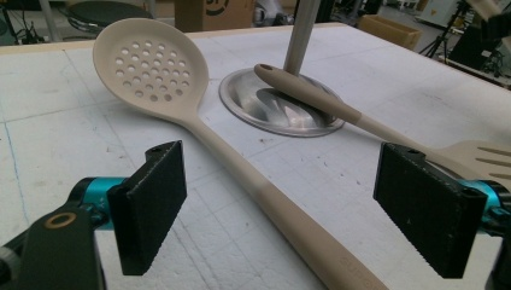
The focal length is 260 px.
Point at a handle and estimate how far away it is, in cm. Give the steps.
Position in the image: (297, 87)
Endpoints: (254, 67), (424, 152)
Size in pixels = sqrt((424 - 254)^2 + (152 - 67)^2) = 190 px
True size: about 19.1 cm
Depth = focal length * true size / size in pixels = 260 * 19.1 / 190 = 26.1 cm
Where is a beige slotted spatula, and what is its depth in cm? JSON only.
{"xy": [477, 160], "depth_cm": 24.7}
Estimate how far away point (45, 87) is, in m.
0.249
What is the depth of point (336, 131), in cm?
27.2
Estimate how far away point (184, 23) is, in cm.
171.3
